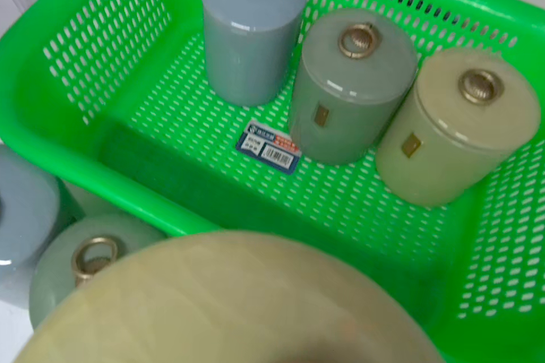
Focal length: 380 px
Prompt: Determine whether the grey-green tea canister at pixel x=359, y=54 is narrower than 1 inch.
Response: no

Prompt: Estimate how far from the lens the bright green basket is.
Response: around 12.6 inches

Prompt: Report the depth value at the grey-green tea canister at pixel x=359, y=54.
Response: around 9.9 inches

